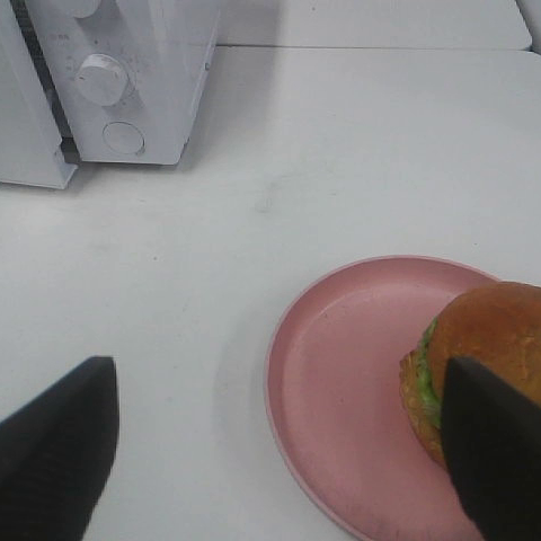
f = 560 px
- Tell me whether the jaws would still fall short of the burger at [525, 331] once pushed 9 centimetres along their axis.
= Yes.
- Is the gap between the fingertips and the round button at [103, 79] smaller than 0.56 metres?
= Yes.
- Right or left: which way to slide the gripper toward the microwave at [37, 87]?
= left
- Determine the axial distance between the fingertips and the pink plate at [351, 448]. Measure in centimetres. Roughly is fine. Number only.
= 18
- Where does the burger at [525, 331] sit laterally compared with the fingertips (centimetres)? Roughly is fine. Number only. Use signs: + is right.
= 12
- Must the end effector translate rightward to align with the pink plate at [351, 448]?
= Yes.
